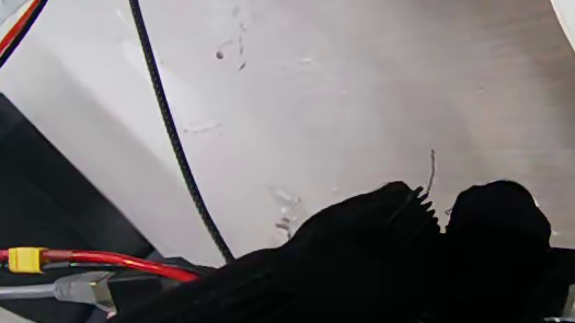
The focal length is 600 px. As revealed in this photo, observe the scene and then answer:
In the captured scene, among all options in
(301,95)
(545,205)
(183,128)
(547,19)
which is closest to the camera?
(547,19)

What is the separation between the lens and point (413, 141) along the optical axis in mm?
349

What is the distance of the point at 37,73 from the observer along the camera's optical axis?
809 millimetres

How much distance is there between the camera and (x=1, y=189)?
4.162 feet

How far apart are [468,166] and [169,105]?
32.2cm

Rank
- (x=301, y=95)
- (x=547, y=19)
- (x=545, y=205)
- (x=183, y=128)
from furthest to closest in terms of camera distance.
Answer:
(x=183, y=128) → (x=301, y=95) → (x=545, y=205) → (x=547, y=19)

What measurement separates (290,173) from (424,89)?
20.6 cm

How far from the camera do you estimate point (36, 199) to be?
4.222 ft

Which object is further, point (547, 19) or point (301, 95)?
point (301, 95)

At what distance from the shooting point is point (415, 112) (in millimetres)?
330

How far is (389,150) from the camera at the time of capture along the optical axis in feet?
1.23

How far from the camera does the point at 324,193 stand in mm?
481

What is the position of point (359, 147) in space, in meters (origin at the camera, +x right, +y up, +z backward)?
(0.049, 0.009, -0.398)

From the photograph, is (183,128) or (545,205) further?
(183,128)

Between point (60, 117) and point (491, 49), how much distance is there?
751 millimetres

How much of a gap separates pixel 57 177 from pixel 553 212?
3.814 ft

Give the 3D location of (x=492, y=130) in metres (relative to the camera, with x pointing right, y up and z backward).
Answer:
(0.104, 0.016, -0.294)

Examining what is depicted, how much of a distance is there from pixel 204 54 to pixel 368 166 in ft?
0.48

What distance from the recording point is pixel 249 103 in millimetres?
461

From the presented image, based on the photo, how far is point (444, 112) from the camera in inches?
12.31

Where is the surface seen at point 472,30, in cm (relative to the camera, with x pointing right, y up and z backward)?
(8.2, 5.8, -26.1)

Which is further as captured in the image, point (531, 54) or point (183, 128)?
point (183, 128)

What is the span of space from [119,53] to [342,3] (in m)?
0.30
